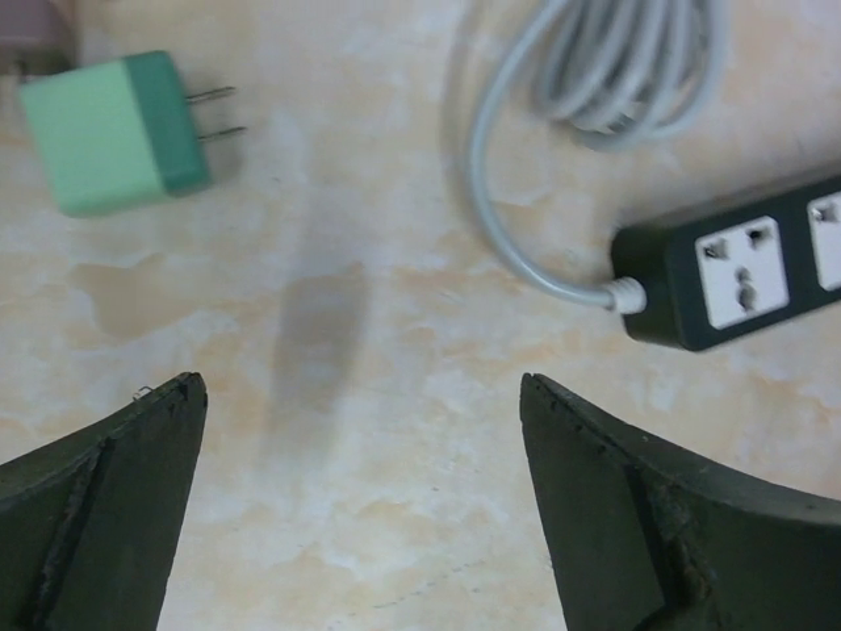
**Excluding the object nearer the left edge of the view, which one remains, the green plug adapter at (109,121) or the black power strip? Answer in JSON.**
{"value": "the black power strip"}

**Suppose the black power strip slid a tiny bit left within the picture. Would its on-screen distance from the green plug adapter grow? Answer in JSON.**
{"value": "no"}

